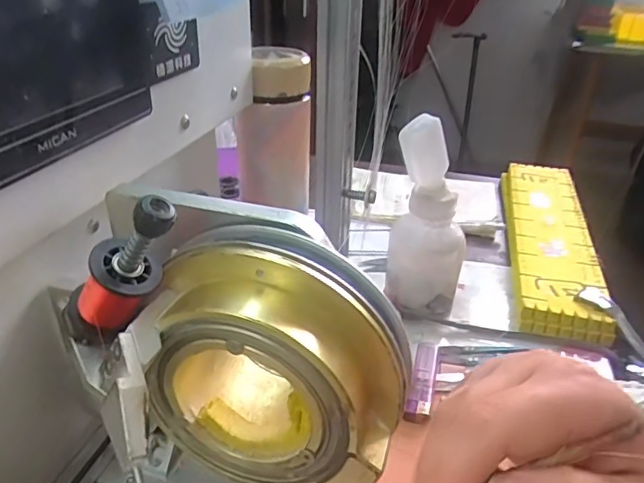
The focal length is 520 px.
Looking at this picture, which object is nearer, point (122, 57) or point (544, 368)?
point (544, 368)

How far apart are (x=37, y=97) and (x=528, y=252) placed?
486mm

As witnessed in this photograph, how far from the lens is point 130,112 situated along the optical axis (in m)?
0.26

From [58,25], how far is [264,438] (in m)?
0.19

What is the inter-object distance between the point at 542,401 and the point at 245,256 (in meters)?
0.12

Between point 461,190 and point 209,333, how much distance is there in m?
0.58

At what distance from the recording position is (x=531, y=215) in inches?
24.55

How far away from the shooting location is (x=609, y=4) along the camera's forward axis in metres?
1.54

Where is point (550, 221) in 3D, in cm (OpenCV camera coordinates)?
(27.0, -2.4, 61.6)

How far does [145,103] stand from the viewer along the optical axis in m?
0.27

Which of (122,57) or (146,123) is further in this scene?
(146,123)

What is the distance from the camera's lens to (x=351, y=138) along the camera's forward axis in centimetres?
37.5

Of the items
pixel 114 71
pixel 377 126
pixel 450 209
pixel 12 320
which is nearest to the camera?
pixel 114 71

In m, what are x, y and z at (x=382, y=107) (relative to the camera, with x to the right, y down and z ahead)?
(0.045, -0.100, 0.389)

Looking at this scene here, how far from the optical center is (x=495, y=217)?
0.66 metres

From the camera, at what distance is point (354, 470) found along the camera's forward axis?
20.7 centimetres

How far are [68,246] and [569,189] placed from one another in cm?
62.1

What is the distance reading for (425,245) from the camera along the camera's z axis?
1.469ft

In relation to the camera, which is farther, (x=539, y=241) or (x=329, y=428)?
(x=539, y=241)

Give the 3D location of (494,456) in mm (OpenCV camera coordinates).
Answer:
(58, 73, 177)

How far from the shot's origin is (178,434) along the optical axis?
231 millimetres

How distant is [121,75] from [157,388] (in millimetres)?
145

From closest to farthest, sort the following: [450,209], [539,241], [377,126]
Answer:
[377,126] < [450,209] < [539,241]
